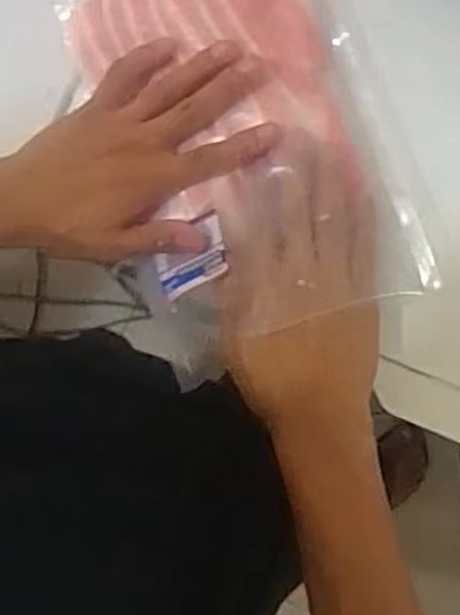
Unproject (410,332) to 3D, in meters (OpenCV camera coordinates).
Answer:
(0.123, 0.016, 0.512)

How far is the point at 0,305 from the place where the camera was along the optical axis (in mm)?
528

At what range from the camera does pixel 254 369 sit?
0.475 metres

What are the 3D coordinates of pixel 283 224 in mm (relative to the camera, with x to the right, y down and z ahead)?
(35, -54, 490)

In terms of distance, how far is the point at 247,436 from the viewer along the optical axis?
536 mm

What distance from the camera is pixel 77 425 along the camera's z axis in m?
0.537

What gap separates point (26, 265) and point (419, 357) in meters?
0.268

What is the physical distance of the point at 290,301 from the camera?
0.473 m

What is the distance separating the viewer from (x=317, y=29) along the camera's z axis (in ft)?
1.729

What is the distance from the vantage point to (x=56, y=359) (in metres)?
0.536

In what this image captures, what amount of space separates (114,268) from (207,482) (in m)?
0.155

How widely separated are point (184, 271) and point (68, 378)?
0.108 metres

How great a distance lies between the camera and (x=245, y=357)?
0.479 meters

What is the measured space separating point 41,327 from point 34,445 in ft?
0.250

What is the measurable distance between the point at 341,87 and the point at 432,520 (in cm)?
114.8

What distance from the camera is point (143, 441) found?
53.8 centimetres

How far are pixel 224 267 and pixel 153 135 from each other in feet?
0.337

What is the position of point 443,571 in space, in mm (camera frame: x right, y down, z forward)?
(405, 493, 1462)
